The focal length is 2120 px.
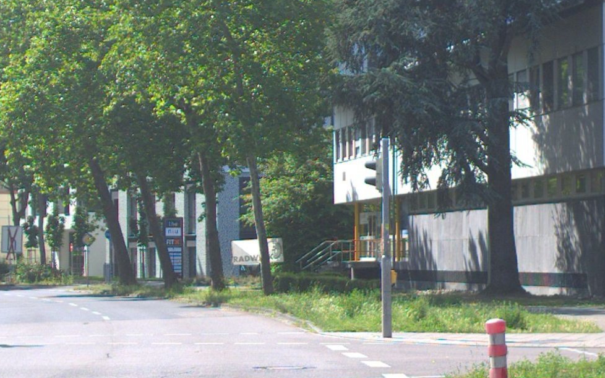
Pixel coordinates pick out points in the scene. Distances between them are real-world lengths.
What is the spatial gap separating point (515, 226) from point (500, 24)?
698cm

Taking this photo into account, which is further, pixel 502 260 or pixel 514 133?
pixel 502 260

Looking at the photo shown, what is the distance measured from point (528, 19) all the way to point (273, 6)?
23.0 feet

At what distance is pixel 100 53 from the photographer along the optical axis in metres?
66.4

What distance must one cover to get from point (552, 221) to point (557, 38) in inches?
432

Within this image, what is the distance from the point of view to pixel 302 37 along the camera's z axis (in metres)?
58.4

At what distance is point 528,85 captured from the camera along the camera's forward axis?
5923cm

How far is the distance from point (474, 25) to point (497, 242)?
17310 millimetres

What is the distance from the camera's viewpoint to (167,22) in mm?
58431

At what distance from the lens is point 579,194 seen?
216ft

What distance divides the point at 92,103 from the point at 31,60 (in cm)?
325

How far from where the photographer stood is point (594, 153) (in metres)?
62.2

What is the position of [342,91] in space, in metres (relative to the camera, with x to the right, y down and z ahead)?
(1.15, -2.76, 60.94)

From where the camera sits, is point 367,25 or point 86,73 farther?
point 86,73

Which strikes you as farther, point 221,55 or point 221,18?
point 221,55

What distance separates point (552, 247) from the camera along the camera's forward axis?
2696 inches

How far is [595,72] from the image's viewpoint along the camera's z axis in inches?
2473

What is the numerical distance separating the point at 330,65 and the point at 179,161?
17.8m

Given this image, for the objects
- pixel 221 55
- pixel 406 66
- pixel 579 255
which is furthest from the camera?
pixel 579 255

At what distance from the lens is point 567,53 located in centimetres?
6526

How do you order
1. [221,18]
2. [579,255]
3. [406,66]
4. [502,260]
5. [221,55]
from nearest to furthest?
[221,18] < [221,55] < [406,66] < [579,255] < [502,260]

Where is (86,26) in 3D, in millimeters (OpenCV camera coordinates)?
(-6687, -4999, 65847)

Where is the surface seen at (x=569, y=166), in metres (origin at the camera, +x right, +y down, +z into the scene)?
(8.15, -0.68, 64.78)
